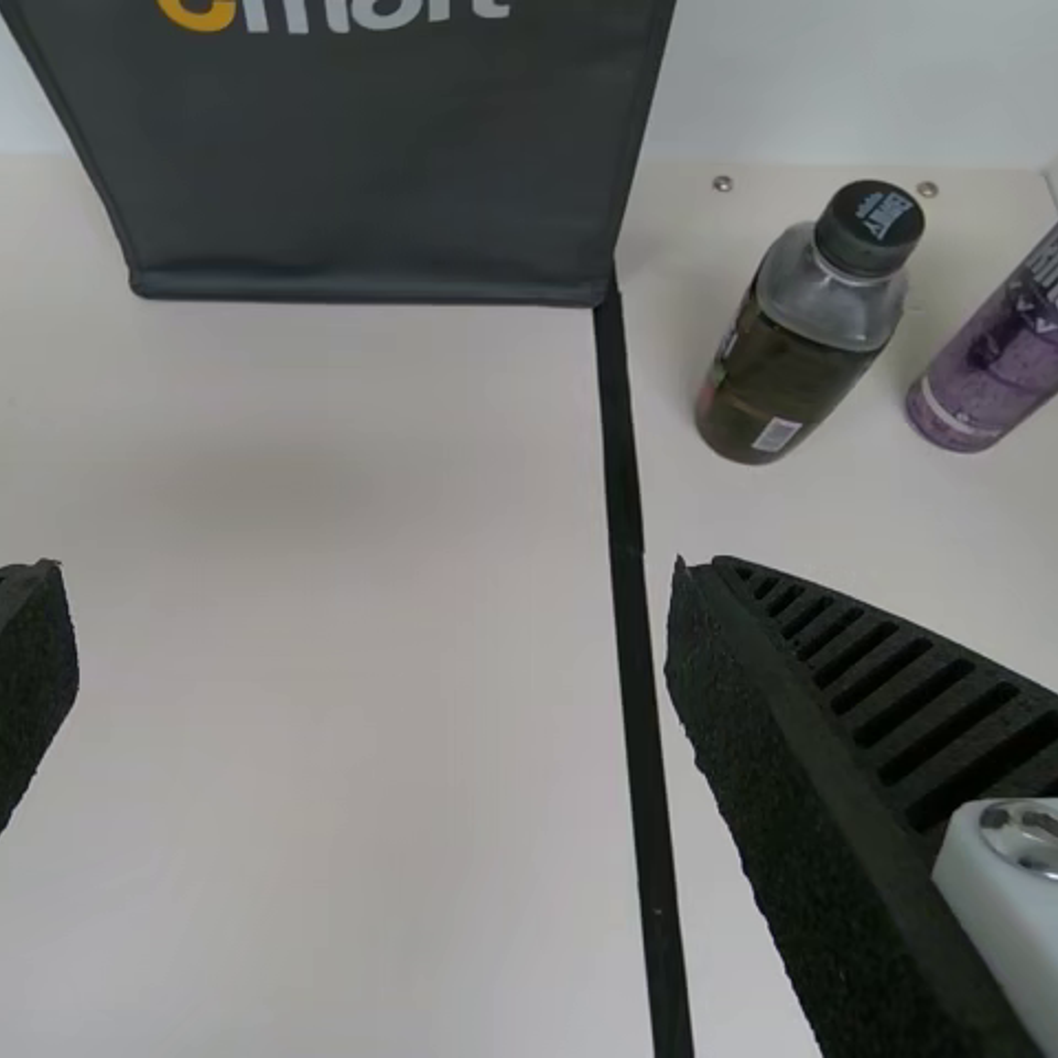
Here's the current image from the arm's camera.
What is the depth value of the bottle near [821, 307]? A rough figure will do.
0.38 m.
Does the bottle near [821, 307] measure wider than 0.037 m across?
Yes.
